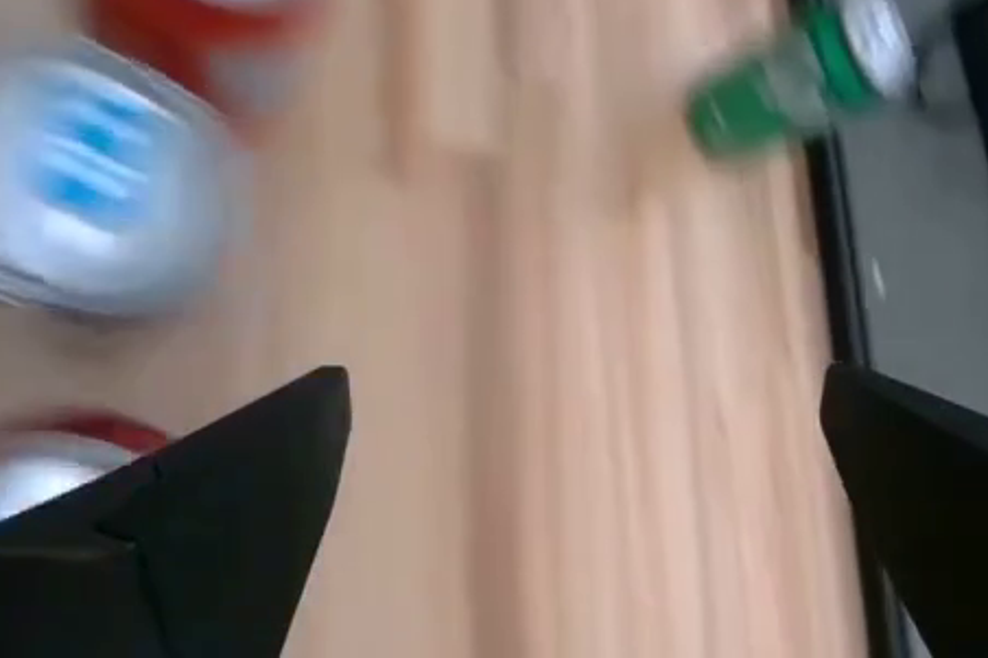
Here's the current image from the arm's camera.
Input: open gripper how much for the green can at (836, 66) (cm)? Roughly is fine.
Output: My estimate is 6 cm.
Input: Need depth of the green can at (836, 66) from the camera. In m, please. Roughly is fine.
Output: Close to 0.37 m.
